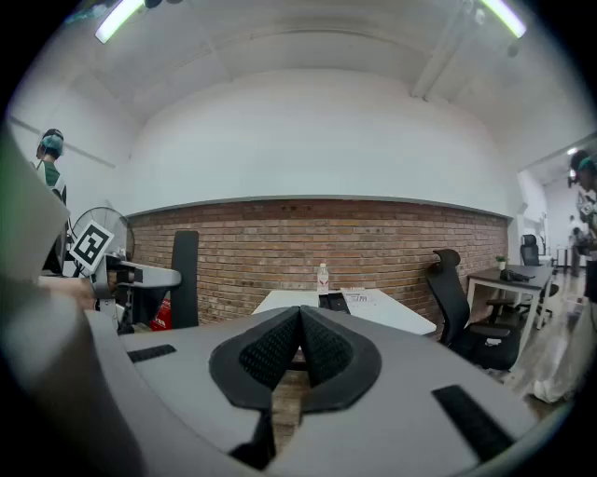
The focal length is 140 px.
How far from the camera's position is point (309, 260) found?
103.4 cm

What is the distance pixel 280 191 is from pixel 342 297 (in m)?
0.754

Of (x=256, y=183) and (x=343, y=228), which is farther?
(x=343, y=228)

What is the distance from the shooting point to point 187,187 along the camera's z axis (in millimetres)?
979

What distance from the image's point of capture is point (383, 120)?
3.039ft

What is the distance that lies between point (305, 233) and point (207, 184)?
0.868 meters

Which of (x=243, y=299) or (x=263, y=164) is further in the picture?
(x=243, y=299)

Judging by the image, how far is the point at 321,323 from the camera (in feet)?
0.263

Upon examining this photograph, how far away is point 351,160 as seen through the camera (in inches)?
36.02

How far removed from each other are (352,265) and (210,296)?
4.007 feet

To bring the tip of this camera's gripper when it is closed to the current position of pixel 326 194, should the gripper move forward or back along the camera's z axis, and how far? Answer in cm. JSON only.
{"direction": "forward", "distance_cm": 80.7}

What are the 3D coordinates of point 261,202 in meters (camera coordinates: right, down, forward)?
(-0.303, -0.277, 1.088)

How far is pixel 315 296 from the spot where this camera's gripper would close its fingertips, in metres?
0.876

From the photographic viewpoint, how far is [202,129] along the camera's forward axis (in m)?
0.979

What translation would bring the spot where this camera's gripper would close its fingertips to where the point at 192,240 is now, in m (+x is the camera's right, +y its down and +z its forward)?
(-0.194, -0.046, 0.122)

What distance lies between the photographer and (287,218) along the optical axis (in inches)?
41.96

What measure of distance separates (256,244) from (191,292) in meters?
0.888

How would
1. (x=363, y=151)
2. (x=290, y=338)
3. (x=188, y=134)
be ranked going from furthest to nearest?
1. (x=188, y=134)
2. (x=363, y=151)
3. (x=290, y=338)

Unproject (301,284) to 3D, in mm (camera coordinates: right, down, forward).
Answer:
(16, 356, 1024)

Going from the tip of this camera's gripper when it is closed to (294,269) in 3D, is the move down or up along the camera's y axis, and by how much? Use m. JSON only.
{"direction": "down", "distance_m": 0.190}

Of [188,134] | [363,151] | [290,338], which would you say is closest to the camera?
[290,338]

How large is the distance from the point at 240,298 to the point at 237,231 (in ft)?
1.804

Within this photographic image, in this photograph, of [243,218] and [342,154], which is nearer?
[342,154]

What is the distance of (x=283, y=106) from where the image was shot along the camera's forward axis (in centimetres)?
95.9

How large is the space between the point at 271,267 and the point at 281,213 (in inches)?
16.57

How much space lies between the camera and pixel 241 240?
108.0 cm

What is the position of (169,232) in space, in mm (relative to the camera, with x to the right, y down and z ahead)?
(-1340, -49, 1148)
